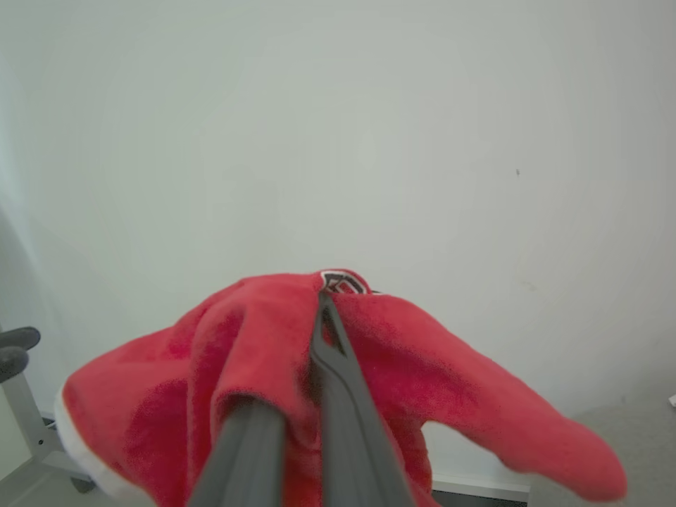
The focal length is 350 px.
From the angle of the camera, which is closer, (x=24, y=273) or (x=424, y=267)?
(x=424, y=267)

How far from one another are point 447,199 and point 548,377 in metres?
0.31

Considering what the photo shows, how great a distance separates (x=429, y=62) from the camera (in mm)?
474

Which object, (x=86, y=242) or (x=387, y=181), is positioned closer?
(x=387, y=181)

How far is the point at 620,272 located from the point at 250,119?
575mm

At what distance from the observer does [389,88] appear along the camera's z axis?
49.3 cm

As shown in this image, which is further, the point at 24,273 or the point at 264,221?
the point at 24,273

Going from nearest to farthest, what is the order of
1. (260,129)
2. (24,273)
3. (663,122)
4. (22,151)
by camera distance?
(663,122)
(260,129)
(22,151)
(24,273)

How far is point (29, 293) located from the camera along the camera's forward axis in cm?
79.9

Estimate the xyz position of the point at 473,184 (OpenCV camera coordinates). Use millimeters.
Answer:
(185, -95, 495)

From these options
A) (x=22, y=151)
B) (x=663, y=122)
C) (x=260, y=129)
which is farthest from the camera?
(x=22, y=151)

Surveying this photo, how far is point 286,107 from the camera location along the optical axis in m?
0.53

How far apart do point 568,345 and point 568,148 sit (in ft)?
0.90

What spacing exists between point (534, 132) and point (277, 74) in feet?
1.20

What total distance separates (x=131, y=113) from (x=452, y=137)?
1.798 ft

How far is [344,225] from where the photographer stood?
0.55 metres

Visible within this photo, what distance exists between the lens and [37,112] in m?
0.65

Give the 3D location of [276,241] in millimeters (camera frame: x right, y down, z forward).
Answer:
(-108, -20, 590)

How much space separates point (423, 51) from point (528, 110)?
155 millimetres

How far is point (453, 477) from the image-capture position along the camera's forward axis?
1.982 feet

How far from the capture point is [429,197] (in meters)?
0.51

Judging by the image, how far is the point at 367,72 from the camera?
495 millimetres

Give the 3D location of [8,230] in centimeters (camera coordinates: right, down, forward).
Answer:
(-80.7, -6.0, 76.0)
